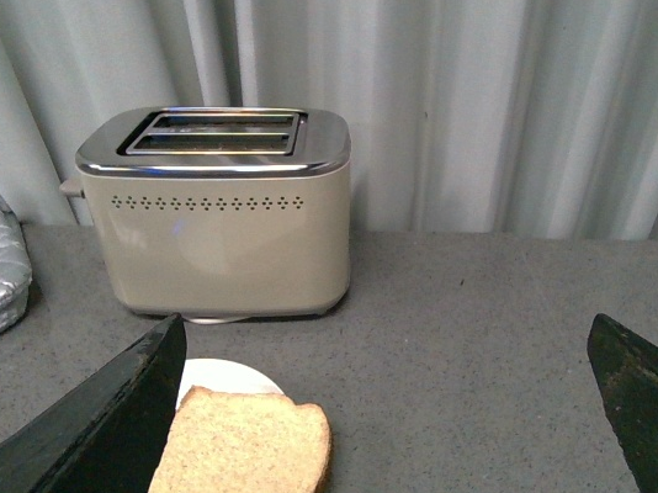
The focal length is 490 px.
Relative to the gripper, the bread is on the left.
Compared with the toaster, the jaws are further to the right in the image.
